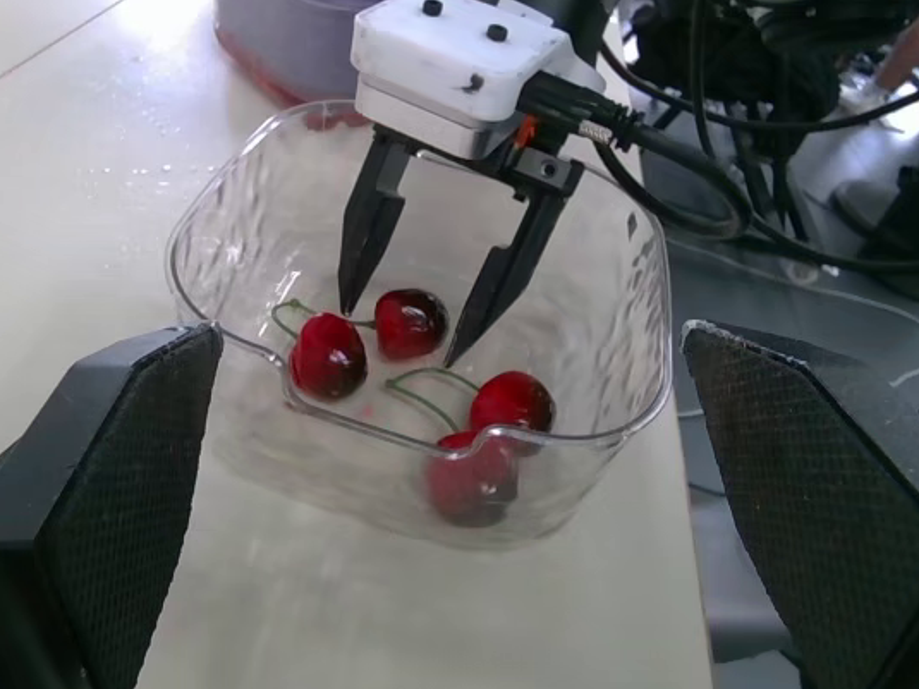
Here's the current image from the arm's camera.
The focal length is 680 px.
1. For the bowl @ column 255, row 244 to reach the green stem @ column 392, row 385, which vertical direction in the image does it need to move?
down
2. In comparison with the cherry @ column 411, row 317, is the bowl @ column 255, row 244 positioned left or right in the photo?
left
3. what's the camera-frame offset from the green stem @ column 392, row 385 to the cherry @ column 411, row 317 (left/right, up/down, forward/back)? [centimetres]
right: 1 cm, up: 3 cm, back: 0 cm
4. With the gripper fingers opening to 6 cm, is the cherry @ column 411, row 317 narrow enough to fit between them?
yes
